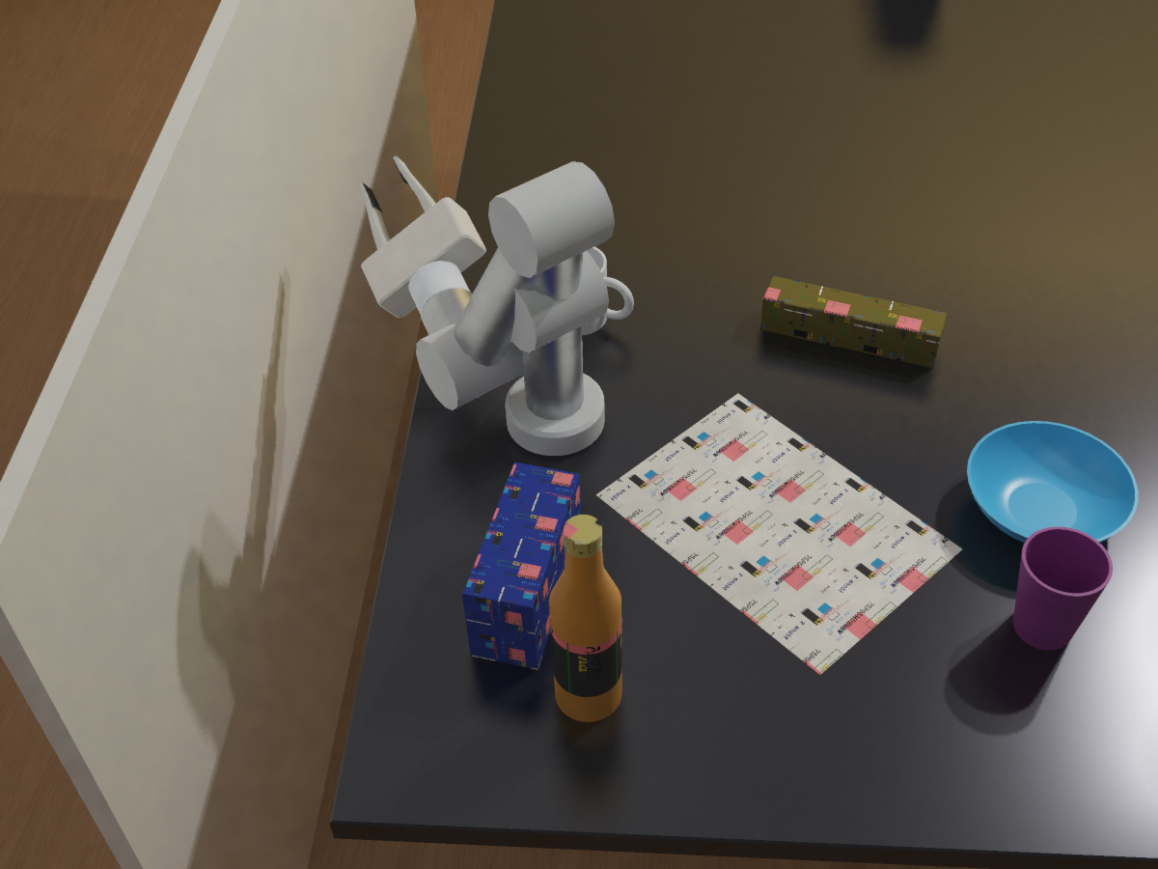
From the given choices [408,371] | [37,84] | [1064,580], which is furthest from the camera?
[37,84]

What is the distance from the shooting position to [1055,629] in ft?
4.085

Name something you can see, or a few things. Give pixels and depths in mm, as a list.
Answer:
- bottle [586,627]: 1134 mm
- bowl [1051,481]: 1410 mm

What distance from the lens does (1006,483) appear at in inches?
55.47

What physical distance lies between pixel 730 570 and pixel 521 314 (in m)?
0.317

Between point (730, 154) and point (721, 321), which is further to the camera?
point (730, 154)

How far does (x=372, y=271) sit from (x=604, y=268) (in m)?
0.253

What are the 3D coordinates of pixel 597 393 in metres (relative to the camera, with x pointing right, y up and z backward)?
(0.020, 0.043, -1.468)

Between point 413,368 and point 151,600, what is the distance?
49.89 inches

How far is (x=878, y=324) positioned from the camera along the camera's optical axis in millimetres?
1516

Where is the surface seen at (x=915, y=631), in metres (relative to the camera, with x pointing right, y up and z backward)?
(0.311, -0.183, -1.294)

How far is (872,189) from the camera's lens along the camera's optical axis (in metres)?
1.754

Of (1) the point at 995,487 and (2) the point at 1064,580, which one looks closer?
(2) the point at 1064,580

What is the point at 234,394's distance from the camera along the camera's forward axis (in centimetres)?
146.5

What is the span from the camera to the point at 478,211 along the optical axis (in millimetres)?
1742

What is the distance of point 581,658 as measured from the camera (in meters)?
1.166

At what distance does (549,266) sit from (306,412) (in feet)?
1.976

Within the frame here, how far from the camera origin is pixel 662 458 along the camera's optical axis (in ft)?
4.758
